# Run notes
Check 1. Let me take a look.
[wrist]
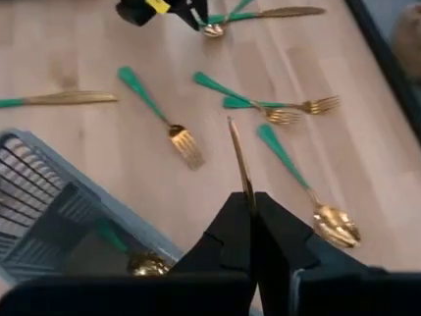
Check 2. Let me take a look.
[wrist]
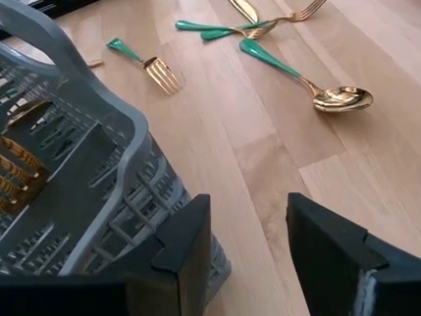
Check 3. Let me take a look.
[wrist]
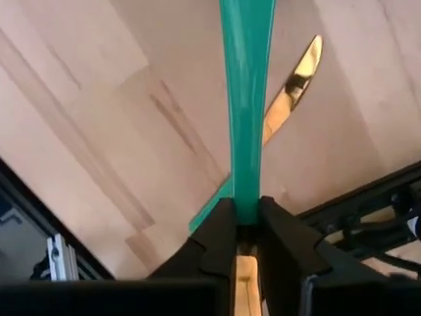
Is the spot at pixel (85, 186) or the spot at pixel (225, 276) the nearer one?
The spot at pixel (225, 276).
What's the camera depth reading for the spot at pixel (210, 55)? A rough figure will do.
27 cm.
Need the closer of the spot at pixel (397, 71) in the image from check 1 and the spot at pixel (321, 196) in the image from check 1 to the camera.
The spot at pixel (321, 196) in the image from check 1.
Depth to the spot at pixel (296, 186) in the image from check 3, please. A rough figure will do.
33 cm.
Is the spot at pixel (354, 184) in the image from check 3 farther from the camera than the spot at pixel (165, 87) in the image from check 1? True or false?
False.
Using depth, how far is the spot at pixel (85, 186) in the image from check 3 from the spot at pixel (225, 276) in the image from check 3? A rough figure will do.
31 cm.
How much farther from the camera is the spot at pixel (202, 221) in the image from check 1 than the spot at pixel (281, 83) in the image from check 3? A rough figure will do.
13 cm.
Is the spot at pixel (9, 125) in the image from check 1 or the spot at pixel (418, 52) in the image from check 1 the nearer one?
The spot at pixel (9, 125) in the image from check 1.
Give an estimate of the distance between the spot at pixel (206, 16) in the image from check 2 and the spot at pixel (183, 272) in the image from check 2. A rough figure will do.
48 cm.
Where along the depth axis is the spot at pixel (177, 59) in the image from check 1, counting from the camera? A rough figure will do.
50 cm.
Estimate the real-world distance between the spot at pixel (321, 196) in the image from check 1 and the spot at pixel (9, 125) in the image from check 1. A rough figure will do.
44 cm.
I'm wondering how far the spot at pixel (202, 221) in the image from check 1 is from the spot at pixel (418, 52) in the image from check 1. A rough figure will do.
153 cm.
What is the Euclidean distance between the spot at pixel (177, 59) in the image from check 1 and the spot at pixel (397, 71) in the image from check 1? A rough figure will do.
35 cm.
